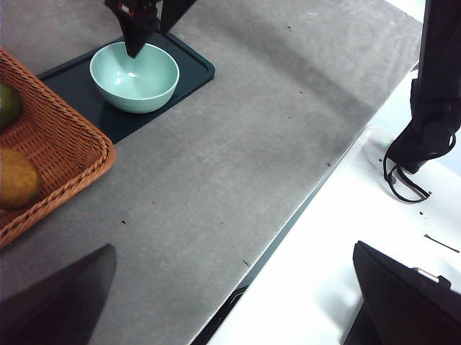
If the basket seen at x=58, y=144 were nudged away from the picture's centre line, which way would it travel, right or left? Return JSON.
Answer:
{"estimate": "left"}
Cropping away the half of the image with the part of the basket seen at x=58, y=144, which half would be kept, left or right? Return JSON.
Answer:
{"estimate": "right"}
